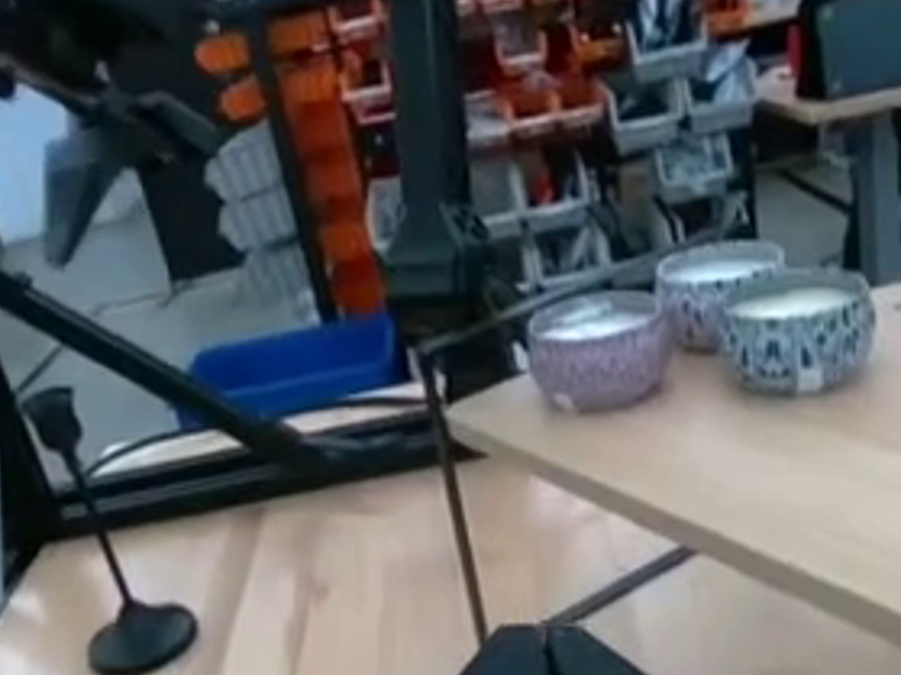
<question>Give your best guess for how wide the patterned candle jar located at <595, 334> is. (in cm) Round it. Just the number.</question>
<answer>6</answer>
